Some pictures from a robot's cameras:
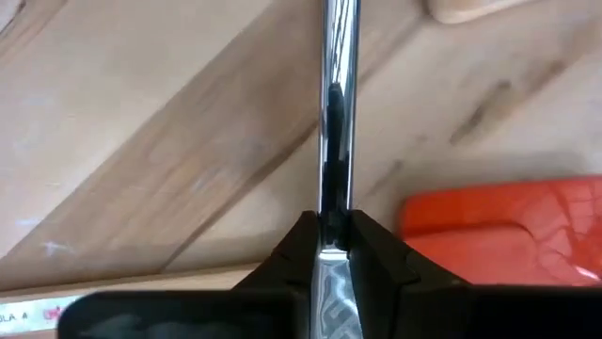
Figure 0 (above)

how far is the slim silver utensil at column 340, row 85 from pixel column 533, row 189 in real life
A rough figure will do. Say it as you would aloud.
three inches
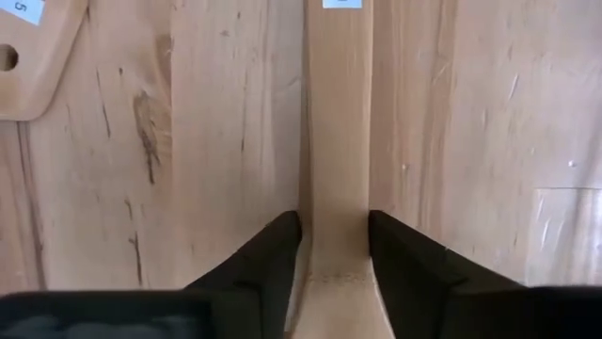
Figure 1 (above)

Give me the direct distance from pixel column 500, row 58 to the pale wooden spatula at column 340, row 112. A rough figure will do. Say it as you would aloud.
two inches
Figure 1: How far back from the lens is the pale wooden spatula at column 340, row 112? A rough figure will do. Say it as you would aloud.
four inches
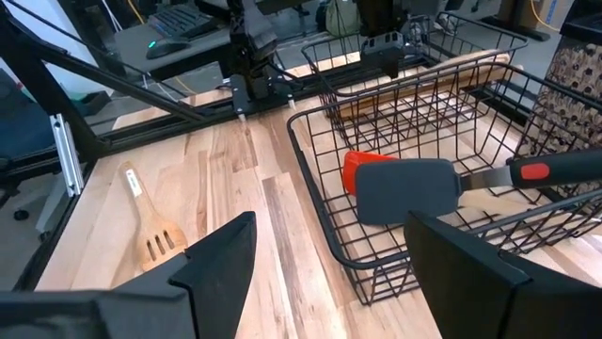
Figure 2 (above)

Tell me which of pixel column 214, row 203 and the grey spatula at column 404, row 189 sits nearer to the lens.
the grey spatula at column 404, row 189
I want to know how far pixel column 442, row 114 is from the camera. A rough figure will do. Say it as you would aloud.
twenty-one inches
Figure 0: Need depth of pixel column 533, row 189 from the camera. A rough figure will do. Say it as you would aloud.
four inches
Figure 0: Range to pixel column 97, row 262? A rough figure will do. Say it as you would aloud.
four inches
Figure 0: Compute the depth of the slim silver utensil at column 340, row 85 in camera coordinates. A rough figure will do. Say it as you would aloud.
four inches
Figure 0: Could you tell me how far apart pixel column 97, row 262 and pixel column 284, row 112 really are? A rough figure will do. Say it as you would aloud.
three inches
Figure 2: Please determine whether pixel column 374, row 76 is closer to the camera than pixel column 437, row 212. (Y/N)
N
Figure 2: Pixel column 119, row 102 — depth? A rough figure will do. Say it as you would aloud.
one hundred twenty-two inches
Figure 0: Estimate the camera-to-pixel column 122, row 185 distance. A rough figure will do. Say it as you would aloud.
four inches
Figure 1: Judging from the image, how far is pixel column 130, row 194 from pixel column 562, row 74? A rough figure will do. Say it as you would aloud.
six inches
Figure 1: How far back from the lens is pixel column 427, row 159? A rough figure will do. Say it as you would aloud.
four inches
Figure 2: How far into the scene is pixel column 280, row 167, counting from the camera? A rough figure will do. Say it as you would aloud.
twenty inches
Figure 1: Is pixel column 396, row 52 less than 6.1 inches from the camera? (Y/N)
Y
